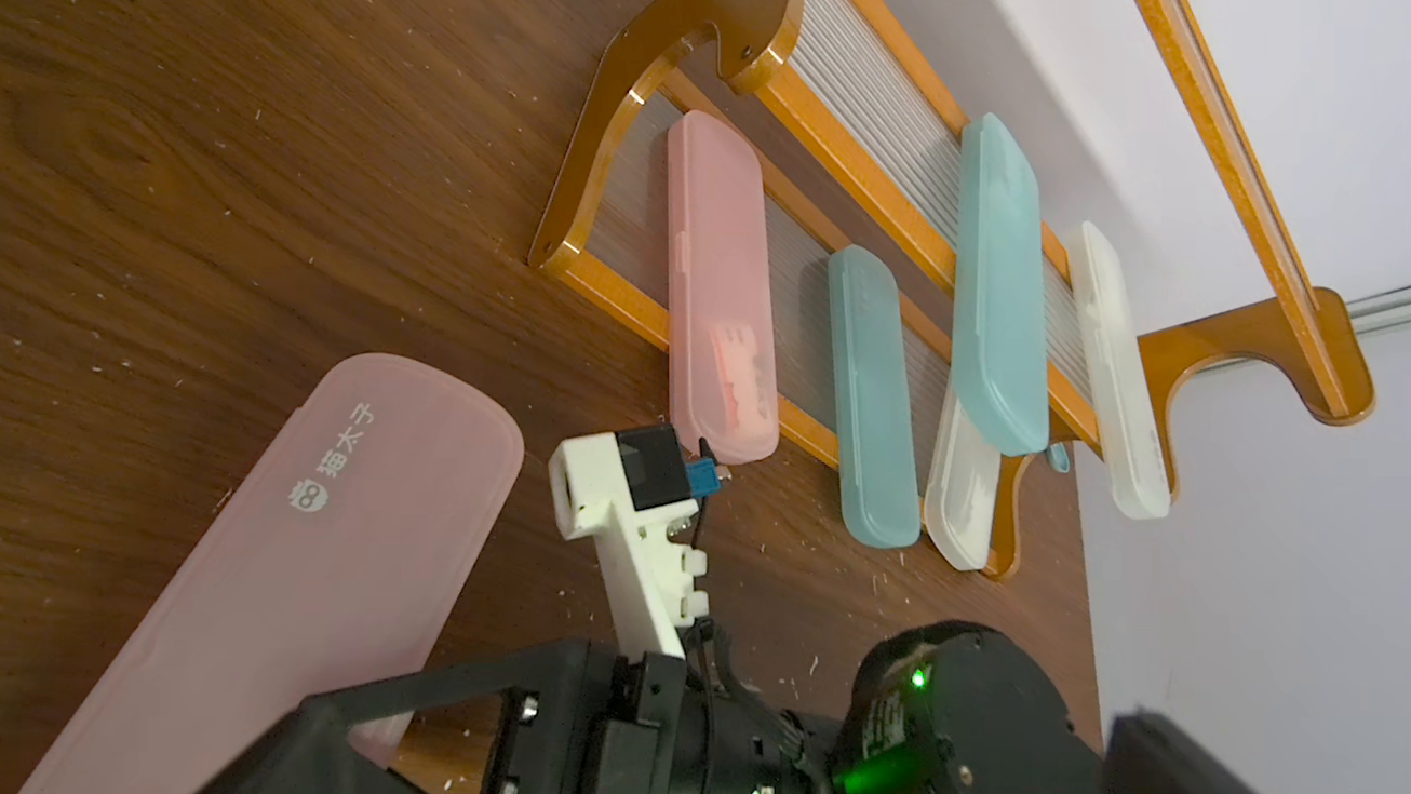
Q: Length of the pink pencil case at x=721, y=324 (inches)? Tell me briefly.
A: The span of the pink pencil case at x=721, y=324 along its longest direction is 8.6 inches.
Q: Say the depth of the pink pencil case at x=721, y=324. Measure in inches. Tell me briefly.
A: Along the camera's viewing axis, the pink pencil case at x=721, y=324 is 17.2 inches out.
